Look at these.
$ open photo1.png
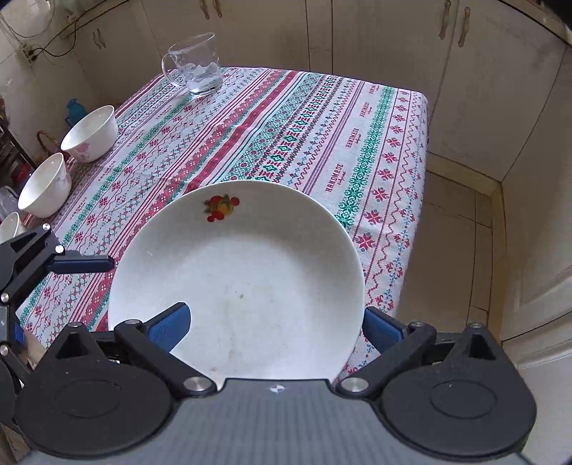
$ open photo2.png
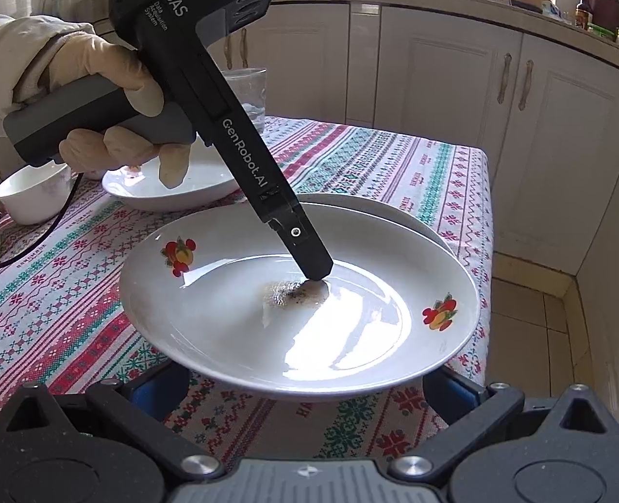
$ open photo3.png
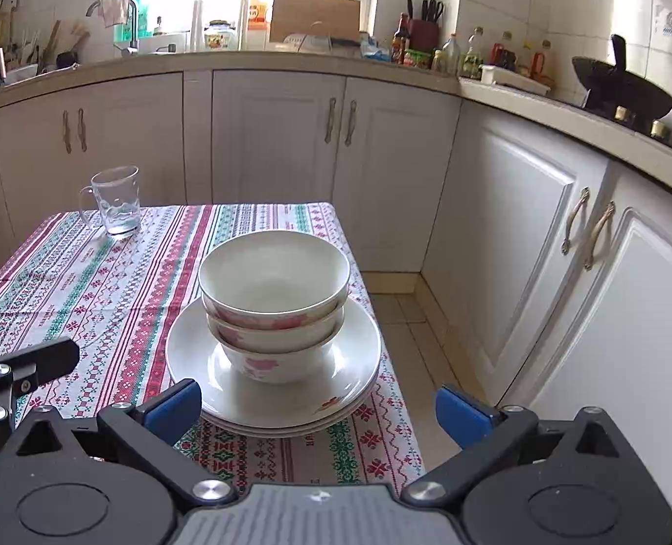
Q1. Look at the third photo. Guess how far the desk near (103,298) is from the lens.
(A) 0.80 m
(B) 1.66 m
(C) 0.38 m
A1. (C)

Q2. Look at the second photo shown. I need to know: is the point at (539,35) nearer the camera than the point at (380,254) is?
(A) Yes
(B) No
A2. (B)

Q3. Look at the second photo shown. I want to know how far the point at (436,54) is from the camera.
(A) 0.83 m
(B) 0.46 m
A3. (A)

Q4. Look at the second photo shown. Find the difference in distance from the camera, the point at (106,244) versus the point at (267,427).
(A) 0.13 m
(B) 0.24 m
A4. (A)

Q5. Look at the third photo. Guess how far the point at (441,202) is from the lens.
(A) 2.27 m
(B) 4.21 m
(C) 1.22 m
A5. (C)

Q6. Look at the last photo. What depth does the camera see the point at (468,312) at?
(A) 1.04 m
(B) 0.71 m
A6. (A)

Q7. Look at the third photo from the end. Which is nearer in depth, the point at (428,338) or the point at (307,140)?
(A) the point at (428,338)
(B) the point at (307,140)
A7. (A)

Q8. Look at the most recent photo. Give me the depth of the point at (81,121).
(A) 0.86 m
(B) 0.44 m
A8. (A)

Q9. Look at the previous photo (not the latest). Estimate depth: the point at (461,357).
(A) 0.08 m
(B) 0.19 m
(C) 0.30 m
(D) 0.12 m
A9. (B)

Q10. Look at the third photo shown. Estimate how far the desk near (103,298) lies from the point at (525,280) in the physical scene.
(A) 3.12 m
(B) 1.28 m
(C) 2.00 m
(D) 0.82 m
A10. (D)

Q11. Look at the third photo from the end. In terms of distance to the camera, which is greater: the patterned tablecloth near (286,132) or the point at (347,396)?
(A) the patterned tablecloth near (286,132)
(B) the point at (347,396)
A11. (A)

